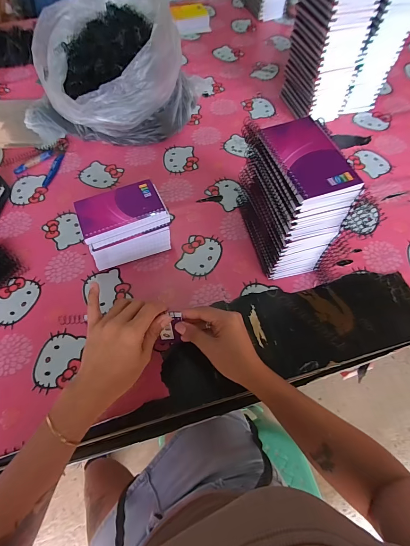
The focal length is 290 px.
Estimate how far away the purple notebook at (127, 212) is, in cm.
47.2
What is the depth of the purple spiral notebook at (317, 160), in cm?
36.4
